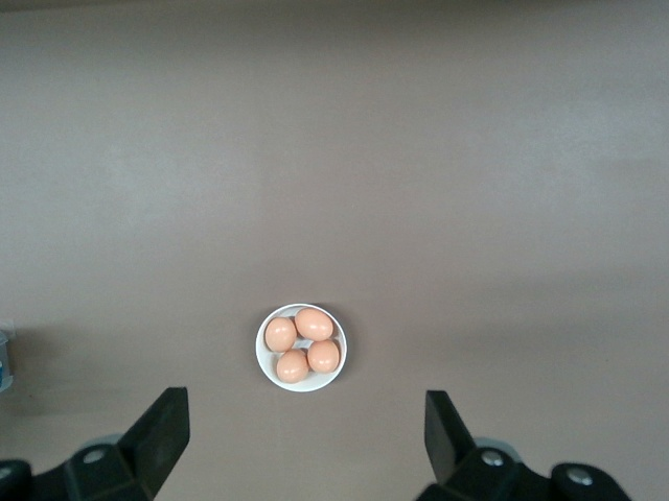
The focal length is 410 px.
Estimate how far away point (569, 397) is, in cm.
57.1
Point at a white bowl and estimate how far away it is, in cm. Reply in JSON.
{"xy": [315, 381], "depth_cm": 53.7}
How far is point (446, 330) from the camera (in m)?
0.57
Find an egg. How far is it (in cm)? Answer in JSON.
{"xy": [315, 324], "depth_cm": 52.5}
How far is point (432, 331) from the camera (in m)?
0.57
